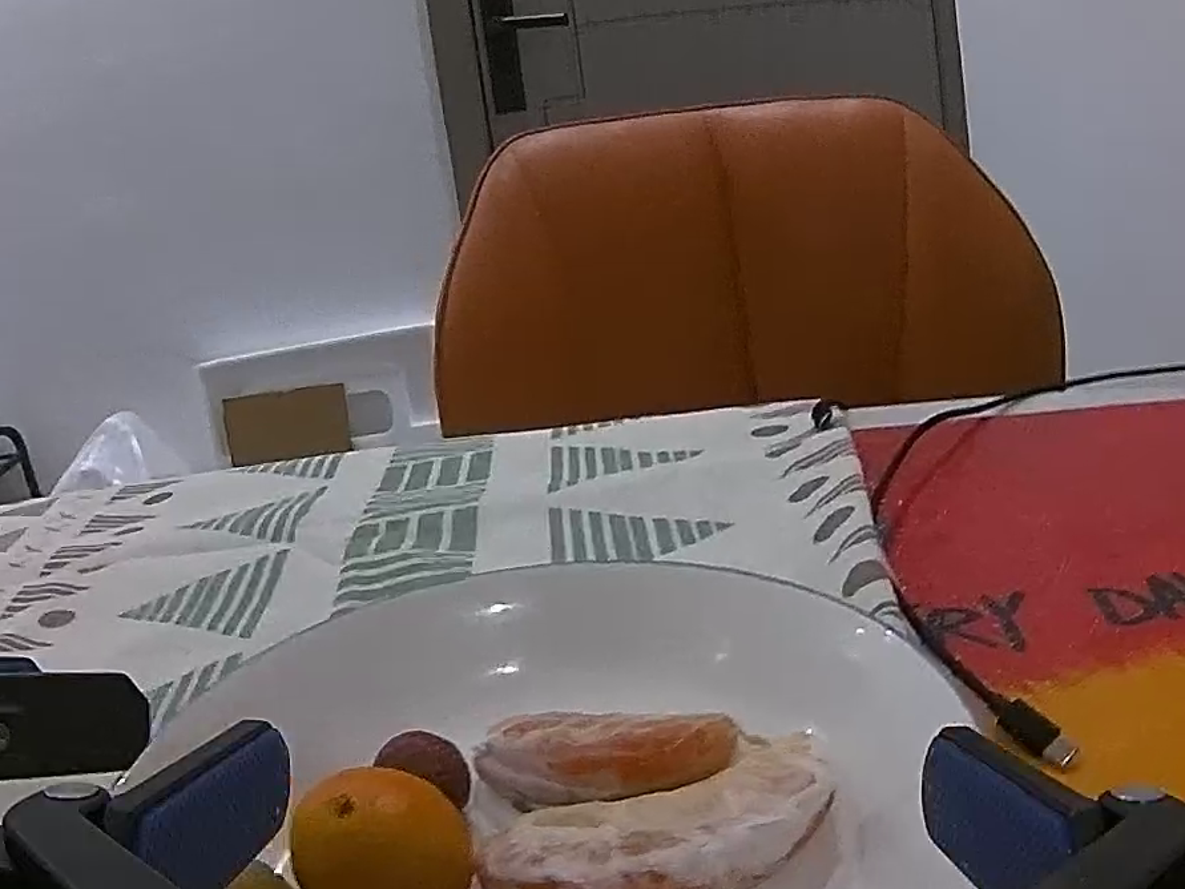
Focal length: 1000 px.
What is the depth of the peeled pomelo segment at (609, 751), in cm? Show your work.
Real size ≈ 6.8 cm
Edge pixels: (475, 767), (741, 737)
Size in pixels = √((741 − 475)² + (767 − 737)²) = 268 px
Distance from the camera = focal length × real size / size in pixels = 1000 × 6.8 / 268 = 25.4 cm
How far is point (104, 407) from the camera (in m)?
1.767
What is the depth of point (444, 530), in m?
0.412
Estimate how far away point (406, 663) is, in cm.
28.0
